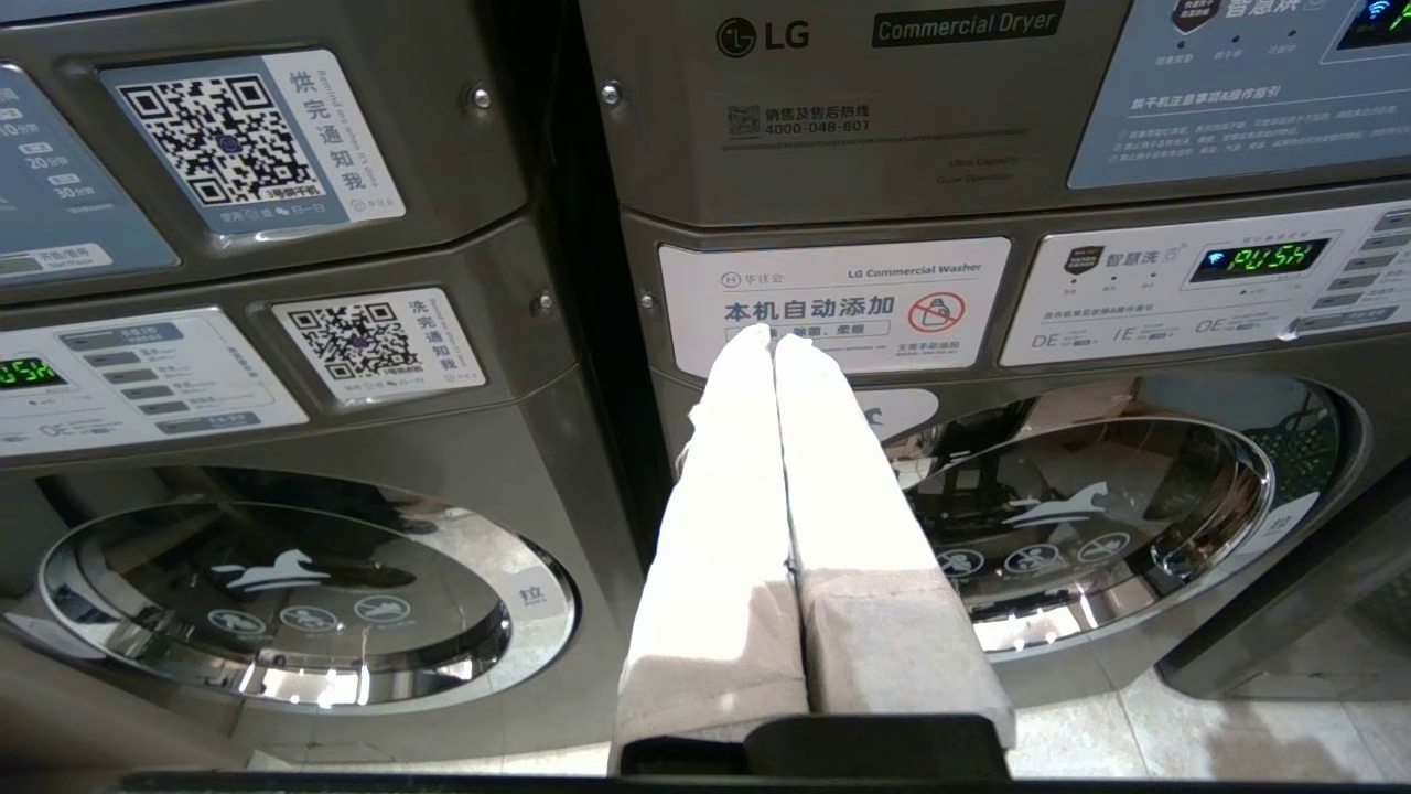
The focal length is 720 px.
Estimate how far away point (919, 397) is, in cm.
48.4
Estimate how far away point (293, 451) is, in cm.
49.2
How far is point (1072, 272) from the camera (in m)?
0.401
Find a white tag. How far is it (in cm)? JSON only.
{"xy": [889, 301], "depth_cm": 41.4}
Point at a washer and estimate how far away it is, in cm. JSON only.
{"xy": [321, 555], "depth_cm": 64.2}
